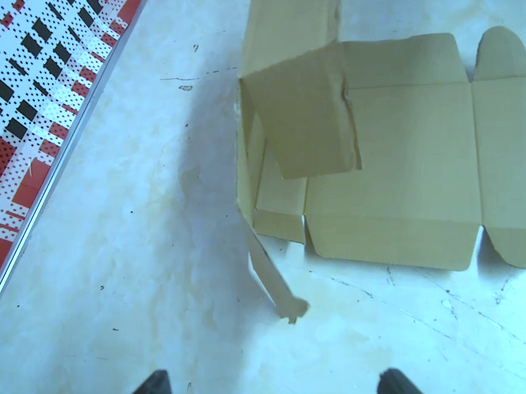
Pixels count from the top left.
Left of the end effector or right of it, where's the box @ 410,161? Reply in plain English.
Looks like right.
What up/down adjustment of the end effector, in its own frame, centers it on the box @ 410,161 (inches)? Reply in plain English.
I'd say 1.1 inches up.
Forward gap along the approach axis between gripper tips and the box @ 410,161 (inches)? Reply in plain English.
6.8 inches.
